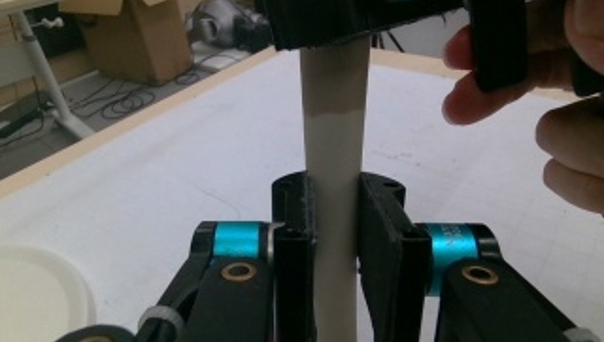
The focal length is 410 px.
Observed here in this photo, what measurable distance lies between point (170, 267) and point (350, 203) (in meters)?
0.24

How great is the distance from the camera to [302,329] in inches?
3.25

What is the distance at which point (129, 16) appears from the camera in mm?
1994

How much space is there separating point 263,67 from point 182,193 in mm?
293

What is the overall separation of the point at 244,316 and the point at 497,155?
14.67 inches

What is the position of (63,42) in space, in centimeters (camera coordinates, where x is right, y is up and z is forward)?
(-131.5, 70.5, 224.8)

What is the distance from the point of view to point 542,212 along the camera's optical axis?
31.4 centimetres

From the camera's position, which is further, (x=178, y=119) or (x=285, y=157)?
(x=178, y=119)

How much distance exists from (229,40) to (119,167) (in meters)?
2.17

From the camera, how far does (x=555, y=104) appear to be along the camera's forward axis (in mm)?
449

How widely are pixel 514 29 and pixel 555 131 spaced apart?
0.04m

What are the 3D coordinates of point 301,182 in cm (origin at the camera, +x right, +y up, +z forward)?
(0.0, -0.3, 9.2)

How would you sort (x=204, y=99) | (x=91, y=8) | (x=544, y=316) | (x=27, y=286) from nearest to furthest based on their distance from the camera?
(x=544, y=316), (x=27, y=286), (x=204, y=99), (x=91, y=8)

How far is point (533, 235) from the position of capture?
29.5 cm

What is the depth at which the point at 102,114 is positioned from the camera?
6.561 feet

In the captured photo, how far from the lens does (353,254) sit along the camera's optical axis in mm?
102

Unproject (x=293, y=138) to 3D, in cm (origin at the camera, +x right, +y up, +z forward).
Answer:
(-0.9, 3.3, 43.1)

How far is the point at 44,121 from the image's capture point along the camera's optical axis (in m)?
1.97

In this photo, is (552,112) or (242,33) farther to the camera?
(242,33)

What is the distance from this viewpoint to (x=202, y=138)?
446mm

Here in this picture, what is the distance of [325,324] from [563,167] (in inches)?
4.26

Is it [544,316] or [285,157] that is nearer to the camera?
[544,316]

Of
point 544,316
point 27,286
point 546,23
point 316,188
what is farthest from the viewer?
point 27,286
